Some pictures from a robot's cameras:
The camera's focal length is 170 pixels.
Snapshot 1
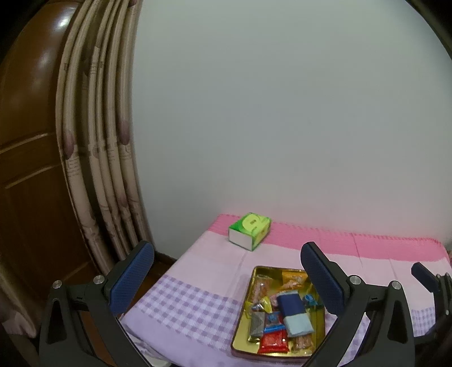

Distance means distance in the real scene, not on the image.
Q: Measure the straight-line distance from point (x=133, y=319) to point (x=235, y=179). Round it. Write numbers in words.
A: Sixty-one centimetres.
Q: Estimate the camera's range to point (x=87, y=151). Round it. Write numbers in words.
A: Sixty-two centimetres.
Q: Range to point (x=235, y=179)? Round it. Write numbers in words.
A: Seventy-one centimetres.
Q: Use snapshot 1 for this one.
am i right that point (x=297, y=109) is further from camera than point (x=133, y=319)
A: Yes.
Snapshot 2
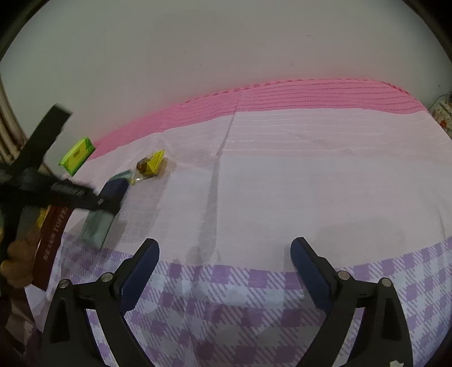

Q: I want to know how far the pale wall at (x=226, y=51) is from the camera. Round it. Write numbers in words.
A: Thirty-one centimetres.
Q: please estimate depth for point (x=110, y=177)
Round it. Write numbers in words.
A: Twenty-eight centimetres.
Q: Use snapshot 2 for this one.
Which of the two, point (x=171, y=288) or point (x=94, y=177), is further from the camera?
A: Point (x=94, y=177).
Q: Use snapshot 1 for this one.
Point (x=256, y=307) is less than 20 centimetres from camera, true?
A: No.
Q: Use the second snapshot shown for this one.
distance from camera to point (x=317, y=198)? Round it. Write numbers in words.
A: Fourteen centimetres.
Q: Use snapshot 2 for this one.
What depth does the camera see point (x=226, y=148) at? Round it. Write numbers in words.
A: Twenty-two centimetres.
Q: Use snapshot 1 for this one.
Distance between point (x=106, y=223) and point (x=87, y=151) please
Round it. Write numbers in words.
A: Thirty-eight centimetres.
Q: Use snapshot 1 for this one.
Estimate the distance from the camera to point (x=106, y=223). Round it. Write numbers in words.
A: Seventy-four centimetres.
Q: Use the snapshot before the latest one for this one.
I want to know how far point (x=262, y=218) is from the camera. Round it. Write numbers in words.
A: Sixty-three centimetres.
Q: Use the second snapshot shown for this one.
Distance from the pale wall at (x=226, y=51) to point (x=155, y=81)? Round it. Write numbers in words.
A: Twenty-one centimetres.
